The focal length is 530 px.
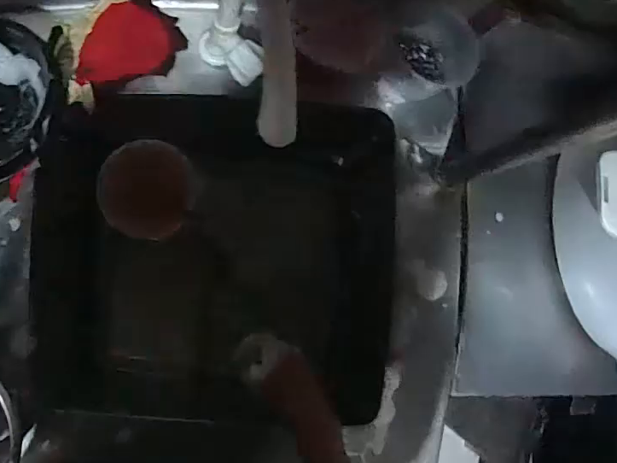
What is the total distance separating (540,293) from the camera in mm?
752

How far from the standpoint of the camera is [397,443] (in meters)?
0.66

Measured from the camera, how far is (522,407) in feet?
3.51

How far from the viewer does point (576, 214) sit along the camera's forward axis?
0.64 metres

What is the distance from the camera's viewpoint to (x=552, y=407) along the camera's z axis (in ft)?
3.30

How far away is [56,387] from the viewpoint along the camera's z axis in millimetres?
864

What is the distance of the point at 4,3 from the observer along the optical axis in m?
0.59

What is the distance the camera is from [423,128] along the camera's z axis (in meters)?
0.69
